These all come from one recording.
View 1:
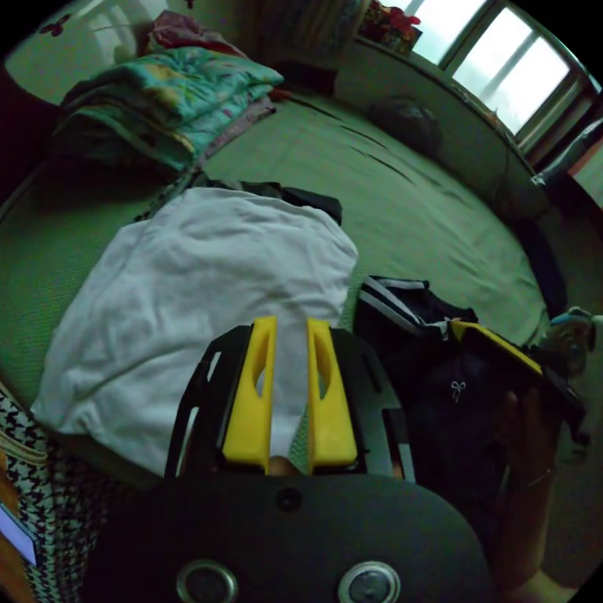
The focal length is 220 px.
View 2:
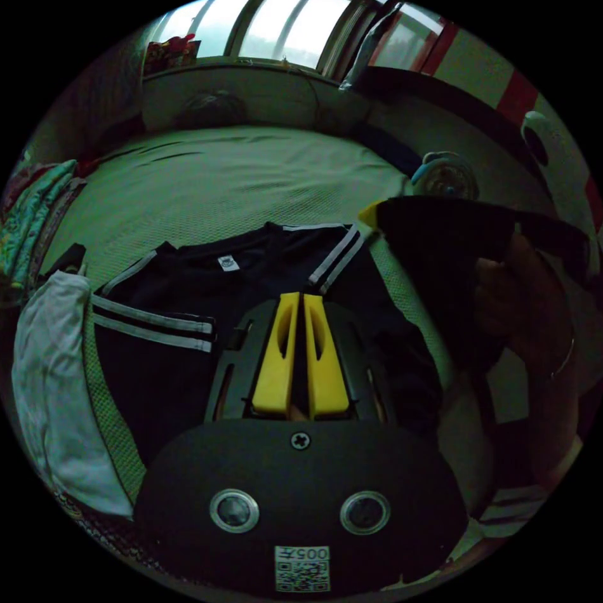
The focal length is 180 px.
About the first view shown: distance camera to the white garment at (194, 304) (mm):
274
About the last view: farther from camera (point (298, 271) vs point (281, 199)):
point (281, 199)
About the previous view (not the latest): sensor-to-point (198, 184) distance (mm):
375
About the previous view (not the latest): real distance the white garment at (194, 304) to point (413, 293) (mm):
423
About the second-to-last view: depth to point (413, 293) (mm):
447
